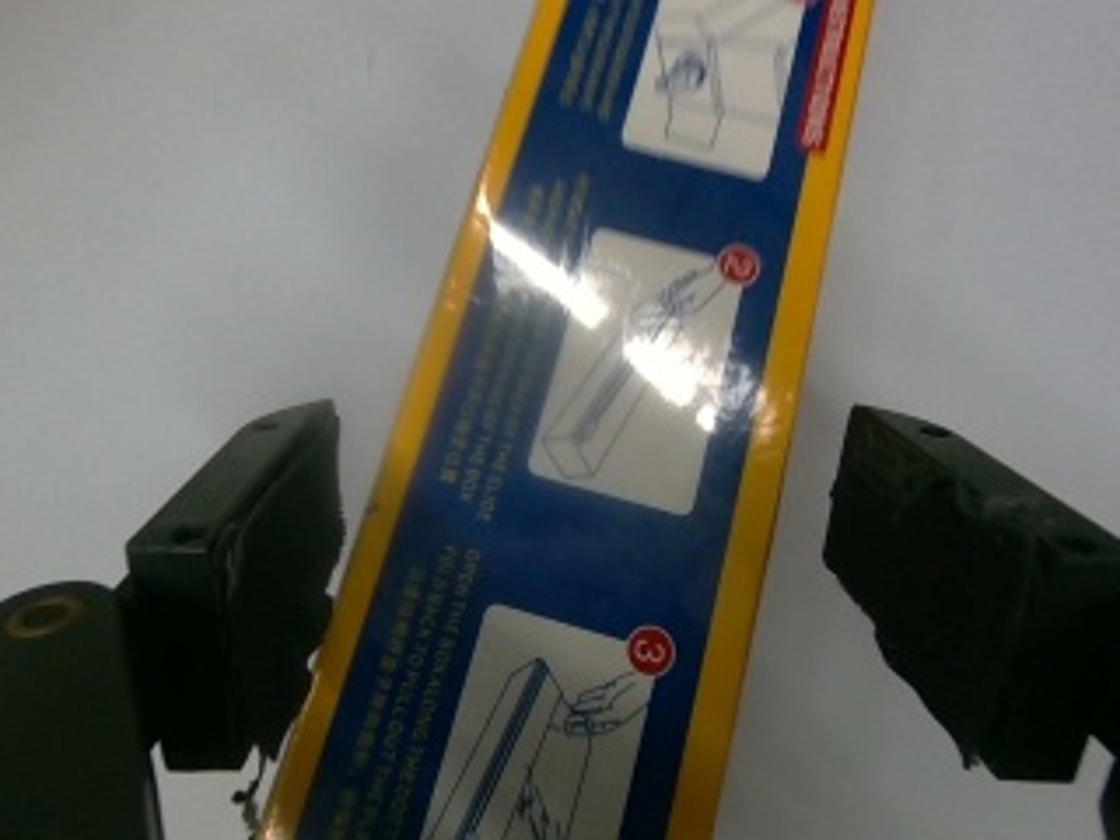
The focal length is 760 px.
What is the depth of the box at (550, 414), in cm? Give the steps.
True size: about 4.9 cm
Edge pixels: (411, 386), (781, 462)
Size in the image = sqrt((781 - 411)^2 + (462 - 386)^2) = 378 px
Depth = focal length * true size / size in the image = 760 * 4.9 / 378 = 9.9 cm
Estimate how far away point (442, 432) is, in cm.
10.0
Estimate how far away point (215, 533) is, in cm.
6.8
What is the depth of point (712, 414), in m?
0.099
